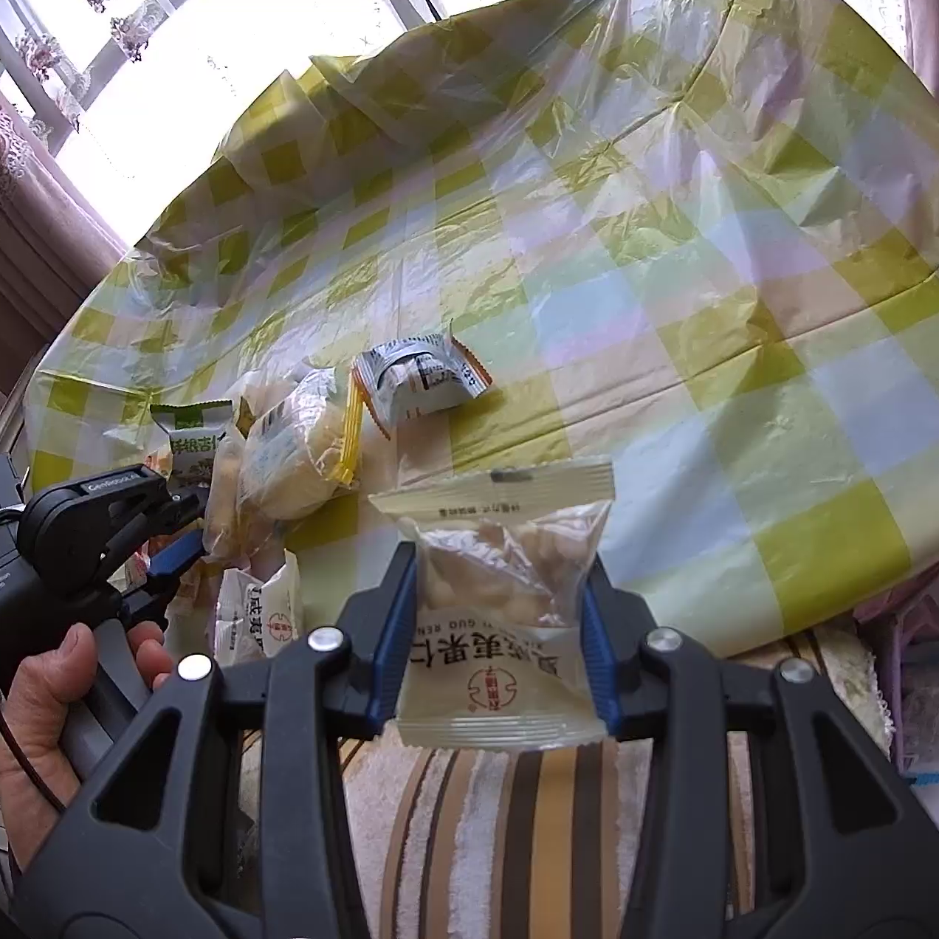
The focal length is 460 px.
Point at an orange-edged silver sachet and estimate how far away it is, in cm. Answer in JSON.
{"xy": [416, 382], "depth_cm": 21.4}
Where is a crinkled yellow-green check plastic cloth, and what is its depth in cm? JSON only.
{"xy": [748, 290], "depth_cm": 19.2}
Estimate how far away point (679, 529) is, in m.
0.155
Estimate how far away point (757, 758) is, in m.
0.057
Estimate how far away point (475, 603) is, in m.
0.103
